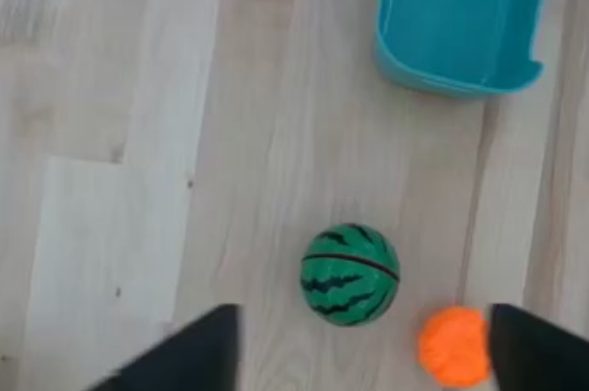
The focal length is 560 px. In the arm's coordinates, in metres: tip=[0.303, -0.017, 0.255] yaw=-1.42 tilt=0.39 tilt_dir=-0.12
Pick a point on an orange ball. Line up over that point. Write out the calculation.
Orange ball: pixel (454, 354)
Going straight down, the gripper lands at: (292, 277)
Error right in the picture: about 0.097 m
Error up in the picture: about -0.046 m
Picture right, in the arm's axes = (cos(yaw), sin(yaw)) = (cos(-1.42), sin(-1.42)) = (0.150, -0.989)
Picture up, in the arm's axes = (-sin(yaw), cos(yaw)) = (0.989, 0.150)
Move = error right * picture right + error up * picture up = 0.097 * (0.150, -0.989) + (-0.046) * (0.989, 0.150) = (-0.031, -0.103) m
Goal = tip + move = (0.303, -0.017) + (-0.031, -0.103) = (0.272, -0.120) m
Distance to move = sqrt((-0.031)^2 + (-0.103)^2) = 0.108 m
Lined up to begin with (within 0.02 m)? 0.108 >= 0.02, so no
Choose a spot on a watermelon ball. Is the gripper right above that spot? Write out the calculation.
Watermelon ball: pixel (351, 259)
Going straight down, the gripper lands at: (292, 277)
Error right in the picture: about 0.030 m
Error up in the picture: about 0.013 m
Picture right, in the arm's axes = (cos(yaw), sin(yaw)) = (cos(-1.42), sin(-1.42)) = (0.150, -0.989)
Picture up, in the arm's axes = (-sin(yaw), cos(yaw)) = (0.989, 0.150)
Move = error right * picture right + error up * picture up = 0.030 * (0.150, -0.989) + 0.013 * (0.989, 0.150) = (0.017, -0.028) m
Goal = tip + move = (0.303, -0.017) + (0.017, -0.028) = (0.320, -0.045) m
Distance to move = sqrt(0.017^2 + (-0.028)^2) = 0.033 m
Lined up (within 0.02 m)? 0.033 >= 0.02, so no
